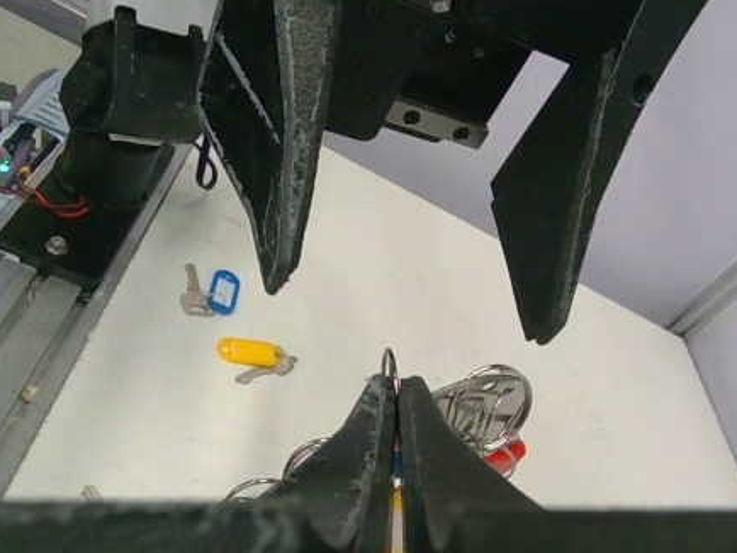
Input: Of point (175, 19) and point (248, 106), which lies nearer to the camera?
Output: Point (248, 106)
Input: Need the farther of point (376, 92) and point (204, 307) from the camera.
Output: Point (204, 307)
Input: What's the camera-distance offset of point (109, 402) beyond point (292, 204)? [centimeters]
Output: 25.0 centimeters
Input: Please report the distance between the lens and point (462, 50). [centimeters]
Output: 22.0 centimeters
Input: What distance separates point (109, 402) from point (204, 307)? [centimeters]
Output: 11.3 centimeters
